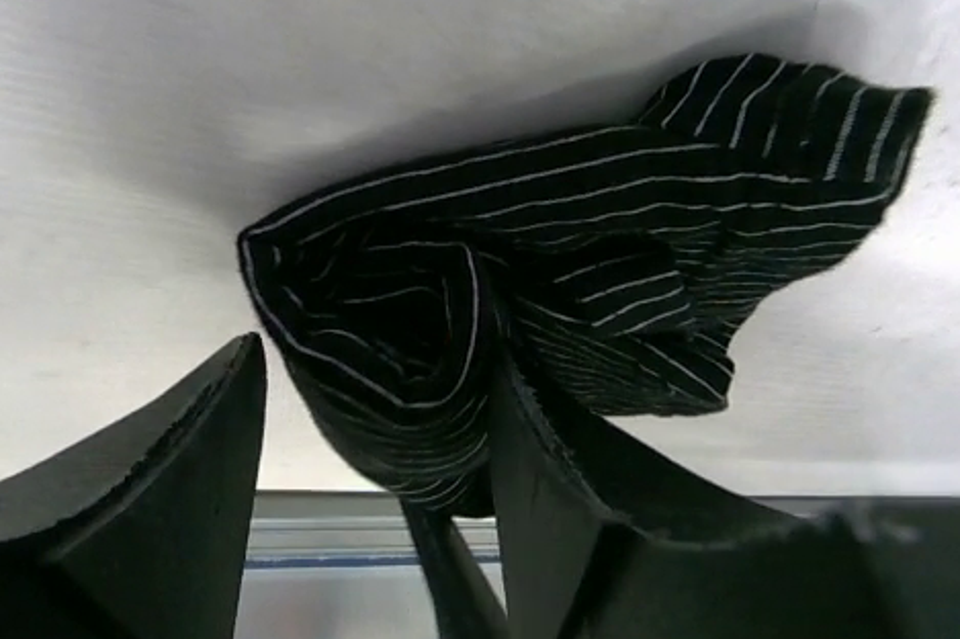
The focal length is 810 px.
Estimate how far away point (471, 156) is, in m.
0.143
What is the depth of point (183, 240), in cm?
15.9
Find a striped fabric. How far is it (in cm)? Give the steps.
Position in the image: (611, 248)
Edges: (297, 386), (899, 185)
Span in the image = sqrt((899 - 297)**2 + (386 - 185)**2) = 635 px
Real span ~ 10.9 cm
Depth = focal length * real span / span in the image = 810 * 10.9 / 635 = 13.9 cm
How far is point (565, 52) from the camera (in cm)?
12.9
